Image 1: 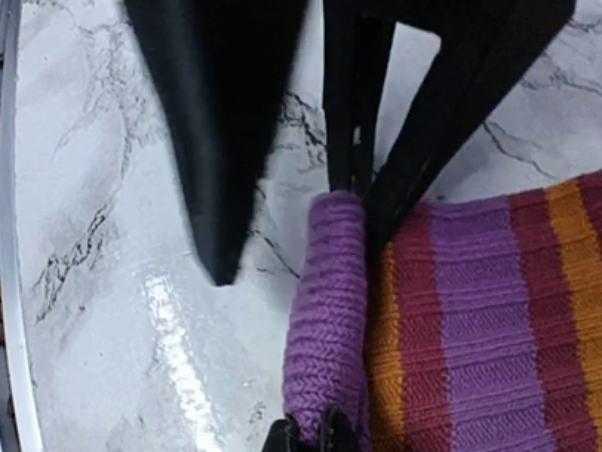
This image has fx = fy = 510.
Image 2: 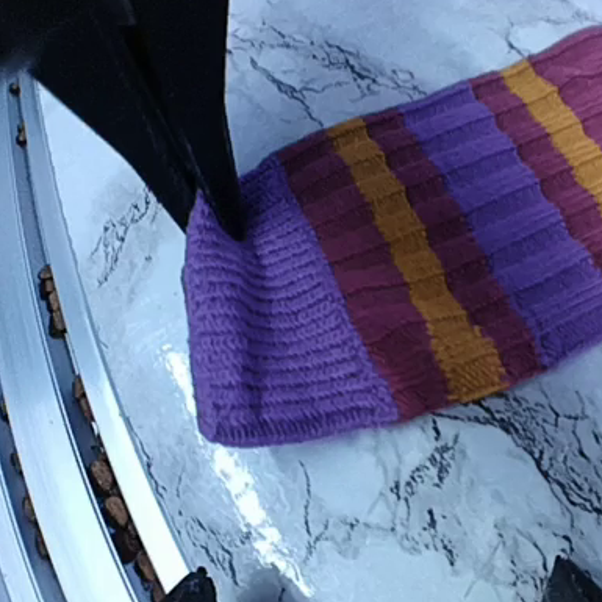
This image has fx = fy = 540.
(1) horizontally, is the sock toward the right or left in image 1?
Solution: Right
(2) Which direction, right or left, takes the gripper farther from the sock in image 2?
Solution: Left
